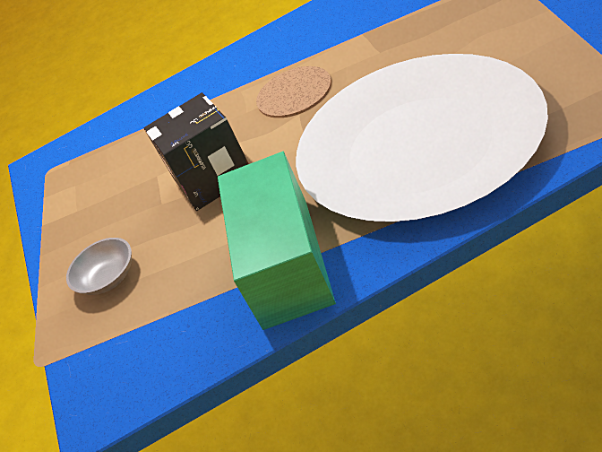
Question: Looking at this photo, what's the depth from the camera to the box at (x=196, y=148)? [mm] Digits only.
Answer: 818

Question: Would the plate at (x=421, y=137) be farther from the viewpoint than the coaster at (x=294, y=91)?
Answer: No.

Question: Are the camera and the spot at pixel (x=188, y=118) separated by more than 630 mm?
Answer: Yes.

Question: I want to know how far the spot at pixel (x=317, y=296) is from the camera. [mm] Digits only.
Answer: 686

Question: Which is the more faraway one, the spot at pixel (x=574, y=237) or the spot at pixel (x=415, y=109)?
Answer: spot at pixel (x=574, y=237)

